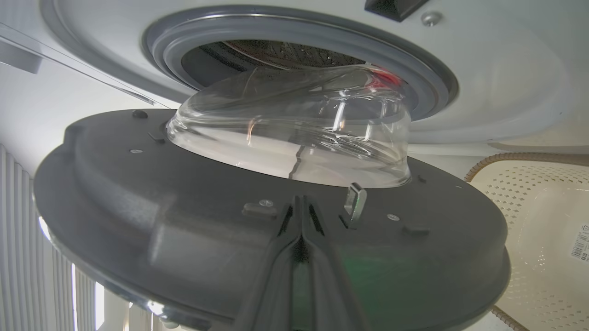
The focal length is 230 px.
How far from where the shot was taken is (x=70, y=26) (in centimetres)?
14.7

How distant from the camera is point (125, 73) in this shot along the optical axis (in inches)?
9.74

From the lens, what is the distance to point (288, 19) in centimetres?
12.3

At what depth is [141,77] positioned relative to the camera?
26.4cm

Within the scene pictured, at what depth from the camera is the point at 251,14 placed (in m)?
0.125
